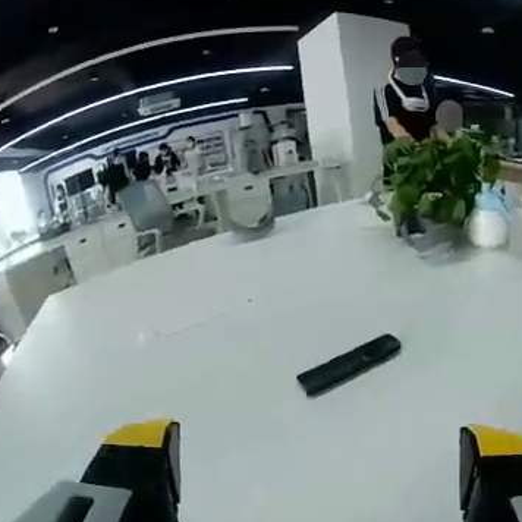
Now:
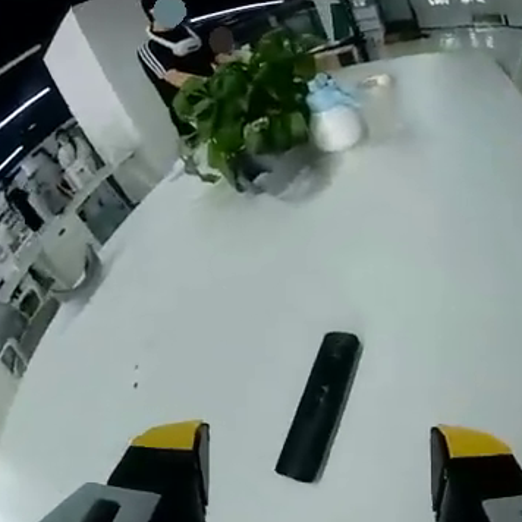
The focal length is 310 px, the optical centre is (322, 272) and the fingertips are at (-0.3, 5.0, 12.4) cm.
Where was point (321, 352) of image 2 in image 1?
[376, 340]
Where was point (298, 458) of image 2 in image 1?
[321, 378]
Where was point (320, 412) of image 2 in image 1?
[350, 365]
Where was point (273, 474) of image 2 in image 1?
[294, 379]
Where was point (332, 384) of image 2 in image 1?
[368, 357]
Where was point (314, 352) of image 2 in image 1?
[372, 341]
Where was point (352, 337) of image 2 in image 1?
[398, 345]
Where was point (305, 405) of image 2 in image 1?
[346, 357]
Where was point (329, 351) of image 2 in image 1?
[381, 342]
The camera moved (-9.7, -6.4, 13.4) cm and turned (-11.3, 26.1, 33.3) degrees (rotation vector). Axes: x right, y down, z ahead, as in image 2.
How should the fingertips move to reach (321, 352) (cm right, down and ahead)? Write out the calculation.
In image 1: (376, 340)
Lens distortion: small
Without the rotation = (376, 340) rotated by (11.3, -26.1, -33.3) degrees = (251, 281)
Disparity in y = 281 - 352 = -71 px
Pixels from centre = 281 - 272 = 9 px
Depth = (focal length × move down - pixels from centre × move ahead) / disparity = (310 × (-6.4) - 9 × 13.4) / (-71) = (-1984 - 120.6) / (-71) = -2104.6 / (-71) = 29.6 cm
Right of the camera ≈ -0.1 cm
Down from the camera ≈ 7.8 cm
Offset = (right, down, depth) - fingertips = (-0.1, 7.8, 29.6) - (-0.3, 5.0, 12.4) = (0.2, 2.8, 17.2) cm
If I closed now, would that point be between the fingertips? no
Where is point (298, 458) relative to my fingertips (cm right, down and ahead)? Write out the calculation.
In image 1: (321, 378)
Lens distortion: too large to triangulate
Estimated depth ≈ 23.5 cm
Right of the camera ≈ -2.1 cm
Down from the camera ≈ 16.2 cm
Offset = (right, down, depth) - fingertips = (-2.1, 16.2, 23.5) - (-0.3, 5.0, 12.4) = (-1.8, 11.2, 11.1) cm
If I closed now, would that point be between the fingertips? no
